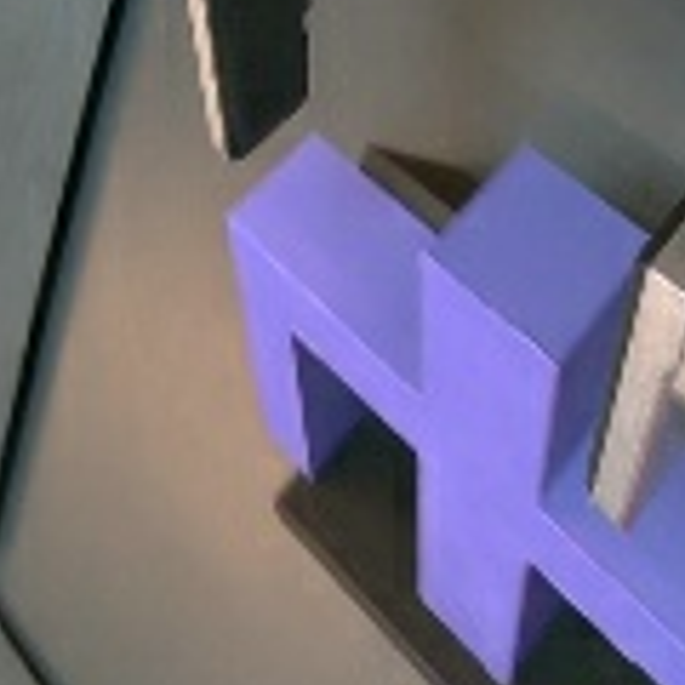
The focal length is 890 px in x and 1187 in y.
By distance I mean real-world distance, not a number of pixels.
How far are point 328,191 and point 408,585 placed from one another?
83mm

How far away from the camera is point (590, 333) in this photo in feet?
0.508

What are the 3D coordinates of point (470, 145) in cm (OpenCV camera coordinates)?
(3.7, -4.2, 26.1)

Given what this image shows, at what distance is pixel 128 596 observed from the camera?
35.1 cm

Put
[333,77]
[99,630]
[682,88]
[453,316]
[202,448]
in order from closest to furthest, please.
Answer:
1. [453,316]
2. [682,88]
3. [333,77]
4. [202,448]
5. [99,630]

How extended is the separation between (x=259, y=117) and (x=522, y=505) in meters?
0.076

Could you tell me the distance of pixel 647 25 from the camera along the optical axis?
231mm

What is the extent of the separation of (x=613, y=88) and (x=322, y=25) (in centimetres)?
9.7

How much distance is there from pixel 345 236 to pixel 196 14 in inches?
2.62

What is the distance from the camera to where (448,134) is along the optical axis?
0.265 metres

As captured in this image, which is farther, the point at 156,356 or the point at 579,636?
the point at 156,356

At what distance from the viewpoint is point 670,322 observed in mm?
106

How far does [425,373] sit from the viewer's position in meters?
0.182

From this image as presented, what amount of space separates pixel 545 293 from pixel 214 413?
0.611 ft

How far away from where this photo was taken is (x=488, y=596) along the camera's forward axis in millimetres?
208

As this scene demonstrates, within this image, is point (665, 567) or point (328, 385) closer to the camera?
point (665, 567)

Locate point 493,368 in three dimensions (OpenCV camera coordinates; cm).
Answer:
(2.8, 0.4, 16.2)

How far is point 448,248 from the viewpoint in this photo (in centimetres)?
16.2

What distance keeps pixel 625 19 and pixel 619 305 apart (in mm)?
96

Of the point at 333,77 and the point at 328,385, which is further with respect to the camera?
the point at 333,77

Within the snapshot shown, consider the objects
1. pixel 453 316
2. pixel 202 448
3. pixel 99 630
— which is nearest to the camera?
pixel 453 316

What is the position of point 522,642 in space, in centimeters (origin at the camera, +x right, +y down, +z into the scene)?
(4.5, 5.6, 21.6)

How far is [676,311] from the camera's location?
0.104 m
